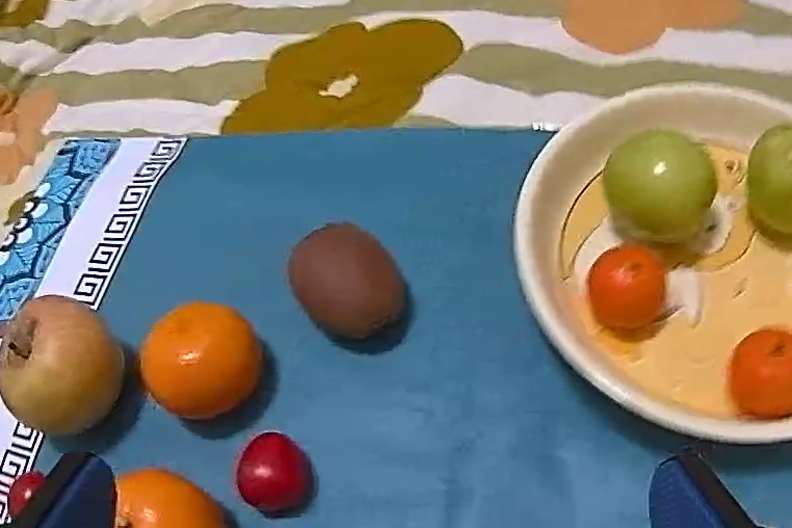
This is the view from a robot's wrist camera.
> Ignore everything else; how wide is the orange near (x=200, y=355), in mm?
57
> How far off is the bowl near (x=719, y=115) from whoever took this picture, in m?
0.308
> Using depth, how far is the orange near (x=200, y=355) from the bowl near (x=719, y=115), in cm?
29.7
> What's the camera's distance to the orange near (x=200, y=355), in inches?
10.9
